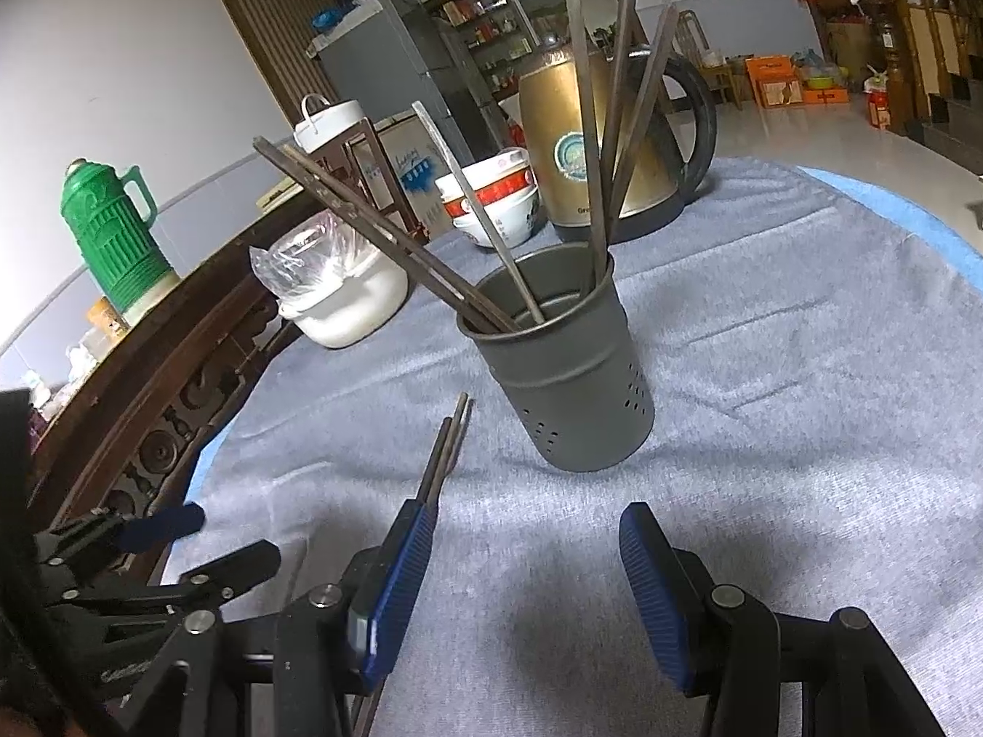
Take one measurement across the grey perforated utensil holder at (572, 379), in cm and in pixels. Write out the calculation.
True size: about 6.7 cm
Edge pixels: (507, 398), (627, 321)
Size in the image = sqrt((627 - 507)^2 + (398 - 321)^2) = 143 px
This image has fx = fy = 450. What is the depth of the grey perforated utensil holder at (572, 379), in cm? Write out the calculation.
Distance = focal length * true size / size in the image = 450 * 6.7 / 143 = 21.1 cm
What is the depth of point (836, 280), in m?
0.255
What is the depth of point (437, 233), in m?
2.047
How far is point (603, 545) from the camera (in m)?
0.199
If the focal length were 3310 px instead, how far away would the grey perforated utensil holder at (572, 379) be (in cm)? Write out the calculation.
Distance = focal length * true size / size in the image = 3310 * 6.7 / 143 = 155.1 cm
